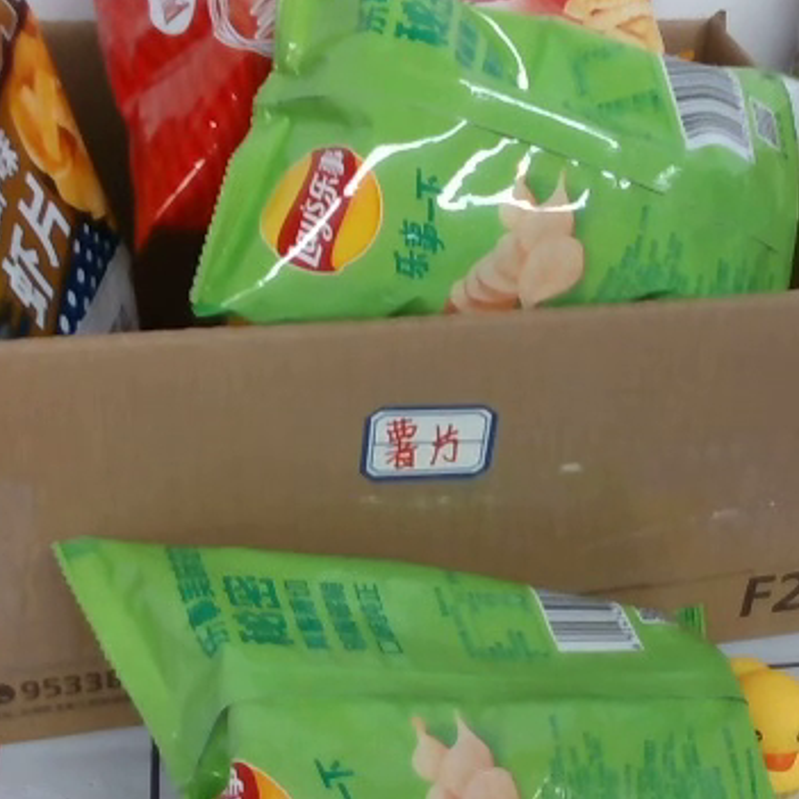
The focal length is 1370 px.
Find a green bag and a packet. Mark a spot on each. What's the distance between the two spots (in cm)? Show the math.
Green bag: at (445, 155), depth: about 37.0 cm
Packet: at (424, 761), depth: about 34.5 cm
Offset across the image: about 15.9 cm
Depth offset = 37.0 - 34.5 = 2.5 cm
Distance = sqrt(offset across the image^2 + depth offset^2) = sqrt(15.9^2 + 2.5^2) = 16.1 cm
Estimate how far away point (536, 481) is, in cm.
42.0
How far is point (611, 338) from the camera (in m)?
0.39
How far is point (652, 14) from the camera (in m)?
0.47
